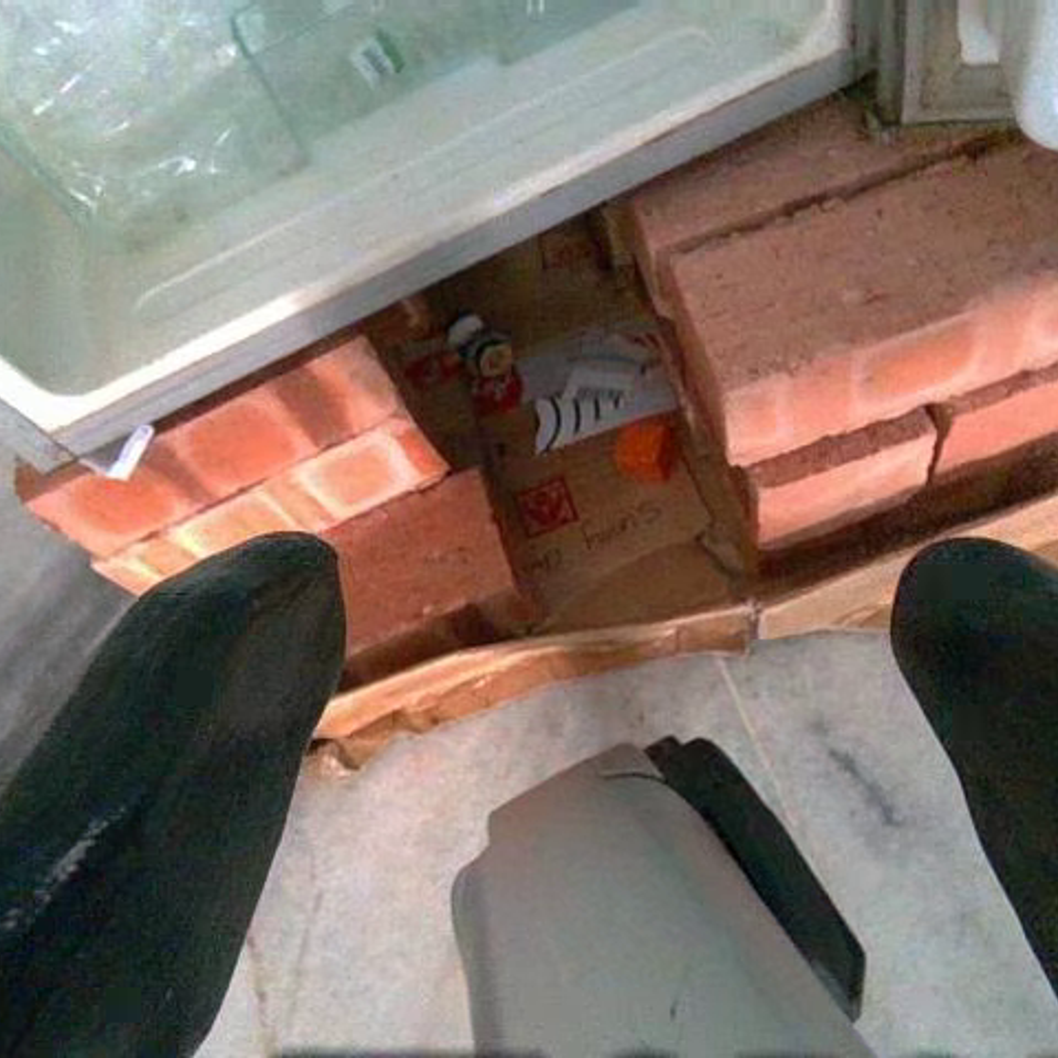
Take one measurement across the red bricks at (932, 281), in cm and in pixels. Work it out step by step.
Real size ≈ 9.9 cm
Edges: (899, 179), (968, 390)
Apparent size = √((968 − 899)² + (390 − 179)²) = 222 px
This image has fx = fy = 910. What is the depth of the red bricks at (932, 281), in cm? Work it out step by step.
Distance from the camera = focal length × real size ÷ apparent size = 910 × 9.9 ÷ 222 = 40.6 cm
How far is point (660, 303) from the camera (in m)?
0.45
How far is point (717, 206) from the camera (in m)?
0.42
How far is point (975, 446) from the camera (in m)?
0.44
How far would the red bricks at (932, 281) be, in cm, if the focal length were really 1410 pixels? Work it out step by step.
Distance from the camera = focal length × real size ÷ apparent size = 1410 × 9.9 ÷ 222 = 62.9 cm
